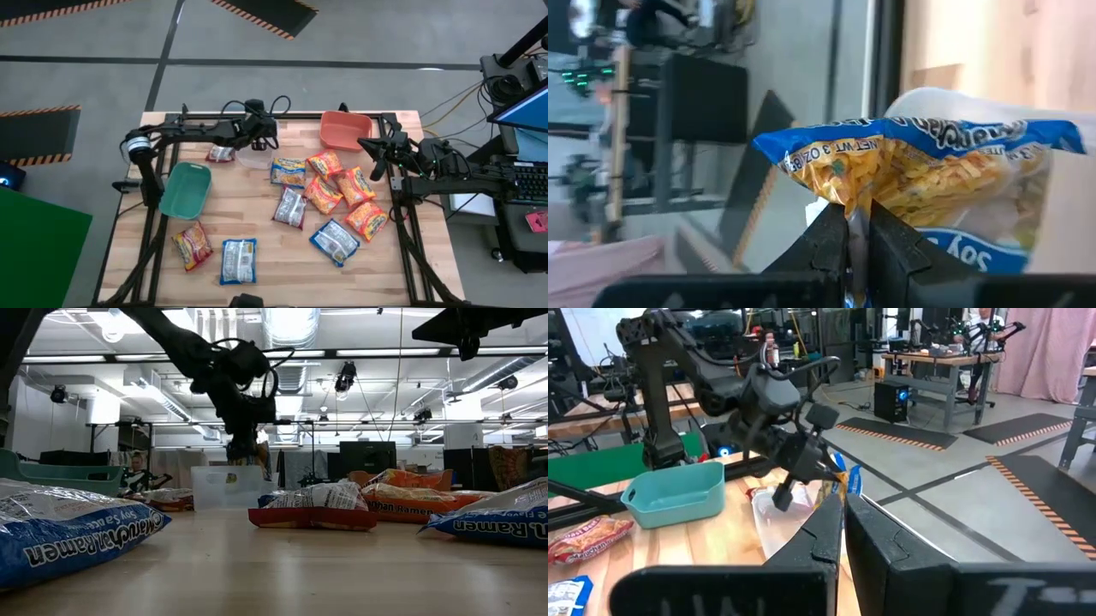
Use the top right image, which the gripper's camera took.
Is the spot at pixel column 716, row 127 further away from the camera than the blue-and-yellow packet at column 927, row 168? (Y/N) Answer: Y
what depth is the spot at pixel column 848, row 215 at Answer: Depth: 9 centimeters.
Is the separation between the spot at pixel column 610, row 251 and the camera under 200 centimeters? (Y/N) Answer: N
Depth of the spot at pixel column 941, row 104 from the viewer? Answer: I'd estimate 14 centimeters.
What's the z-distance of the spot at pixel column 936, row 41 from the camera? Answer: 22 centimeters from the camera.
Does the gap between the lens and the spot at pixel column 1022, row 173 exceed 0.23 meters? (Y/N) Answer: N
